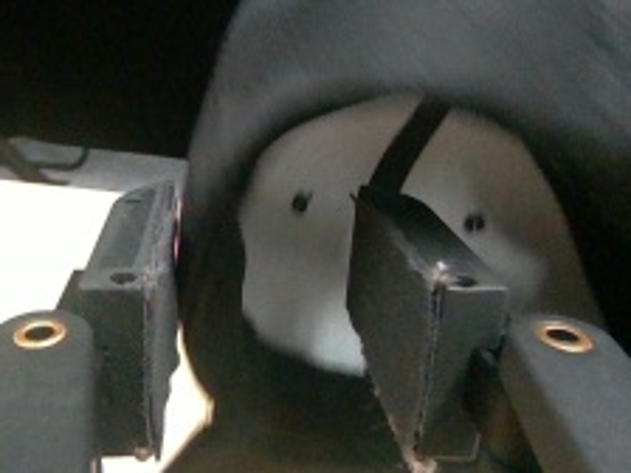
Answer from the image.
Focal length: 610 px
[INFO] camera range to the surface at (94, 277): 0.076 metres
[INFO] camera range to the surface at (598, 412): 0.066 metres
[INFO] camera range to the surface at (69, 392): 0.060 metres
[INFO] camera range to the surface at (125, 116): 1.241 metres
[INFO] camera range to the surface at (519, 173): 0.163 metres
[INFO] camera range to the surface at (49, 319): 0.070 metres
